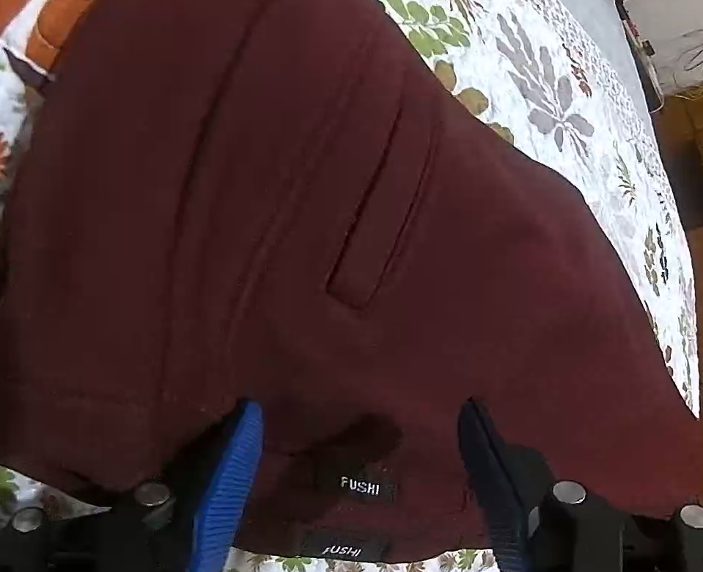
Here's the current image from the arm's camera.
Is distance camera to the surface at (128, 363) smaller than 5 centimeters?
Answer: No.
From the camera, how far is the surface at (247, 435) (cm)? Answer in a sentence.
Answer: Looking through the camera, the surface at (247, 435) is about 10.0 centimeters away.
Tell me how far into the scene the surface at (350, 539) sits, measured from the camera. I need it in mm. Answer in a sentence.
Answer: The surface at (350, 539) has a depth from the camera of 132 millimeters.
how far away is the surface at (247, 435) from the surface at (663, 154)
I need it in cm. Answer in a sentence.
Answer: The surface at (663, 154) and the surface at (247, 435) sit about 238.8 centimeters from each other.
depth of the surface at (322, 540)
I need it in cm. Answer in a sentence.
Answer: In camera coordinates, the surface at (322, 540) has a depth of 12.7 centimeters.
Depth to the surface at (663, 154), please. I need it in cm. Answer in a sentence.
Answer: The depth of the surface at (663, 154) is 176.5 centimeters.
